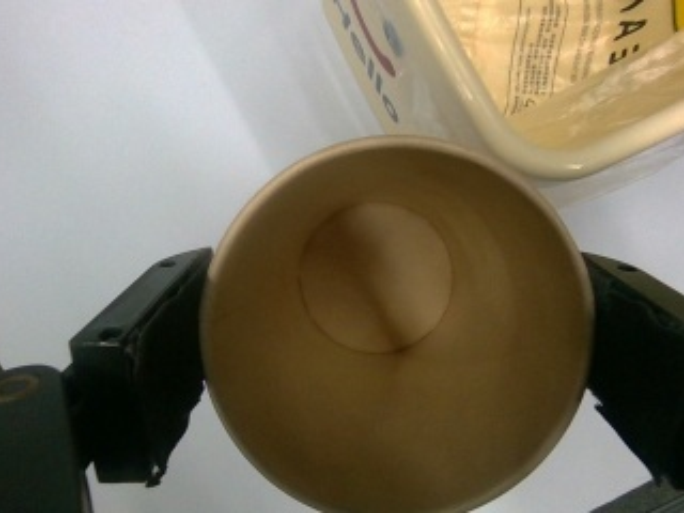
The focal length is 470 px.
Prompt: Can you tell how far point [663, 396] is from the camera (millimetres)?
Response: 70 mm

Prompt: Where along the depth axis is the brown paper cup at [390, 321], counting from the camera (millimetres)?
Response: 160 mm

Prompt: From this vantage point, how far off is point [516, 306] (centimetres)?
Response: 11 cm

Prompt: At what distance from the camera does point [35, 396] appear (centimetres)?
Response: 6 cm

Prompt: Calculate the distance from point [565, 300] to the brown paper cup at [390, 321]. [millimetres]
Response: 79 mm

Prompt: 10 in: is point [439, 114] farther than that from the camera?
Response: nope

